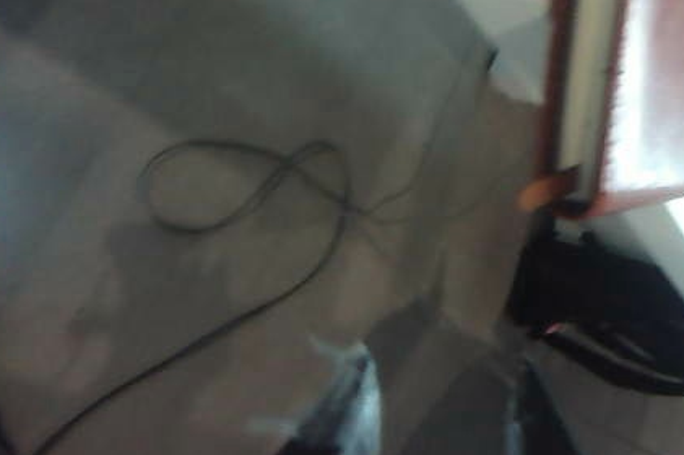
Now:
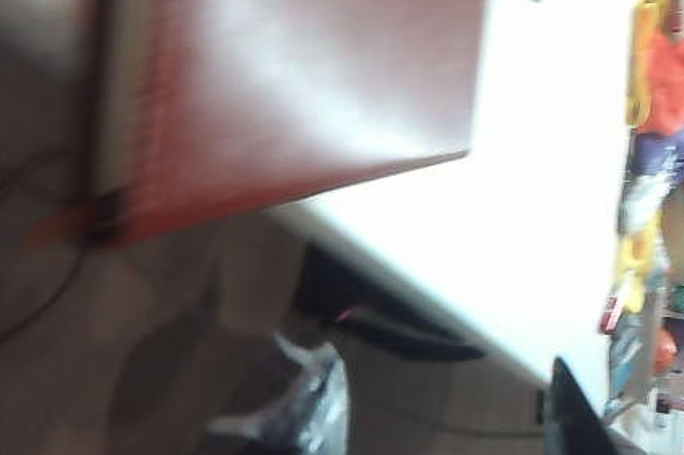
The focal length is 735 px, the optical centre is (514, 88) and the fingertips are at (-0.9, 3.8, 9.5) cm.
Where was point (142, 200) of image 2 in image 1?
[603, 178]
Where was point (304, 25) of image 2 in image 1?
out of view
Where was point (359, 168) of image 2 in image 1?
out of view
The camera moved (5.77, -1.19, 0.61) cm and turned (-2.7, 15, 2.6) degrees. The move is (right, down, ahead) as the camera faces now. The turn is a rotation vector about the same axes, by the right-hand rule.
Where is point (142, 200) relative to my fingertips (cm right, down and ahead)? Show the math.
Same point in image 1: (603, 178)
Lens distortion: small
With the camera's turn undone = (603, 178) rotated by (2.7, -15, -2.6) degrees = (413, 143)
Shift in x = 413 - 142 = 271 px
Pixels from centre = 413 - 514 = -101 px
Depth = (focal length * move right - pixels from centre * move ahead) / shift = (735 * 5.77 - (-101) * 0.61) / 271 = (4240.95 - (-61.61)) / 271 = 4302.56 / 271 = 15.9 cm
Right of the camera = (x - centre x) * depth / focal length = (142 - 514) * 15.9 / 735 = -8.0 cm
Down from the camera = (y - centre y) * depth / focal length = (200 - 88) * 15.9 / 735 = 2.4 cm
Offset = (right, down, depth) - fingertips = (-8.0, 2.4, 15.9) - (-0.9, 3.8, 9.5) = (-7.1, -1.4, 6.4) cm
If I closed now, would that point be between the fingertips? no
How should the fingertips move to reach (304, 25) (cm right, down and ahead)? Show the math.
Same point in image 1: out of view, so can't triangulate
Depth by eye: about 21.1 cm
Right of the camera = (x - centre x) * depth / focal length = (304 - 514) * 21.1 / 735 = -6.0 cm
Down from the camera = (y - centre y) * depth / focal length = (25 - 88) * 21.1 / 735 = -1.8 cm
Offset = (right, down, depth) - fingertips = (-6.0, -1.8, 21.1) - (-0.9, 3.8, 9.5) = (-5.1, -5.6, 11.6) cm
If I closed now, would that point be between the fingertips? no
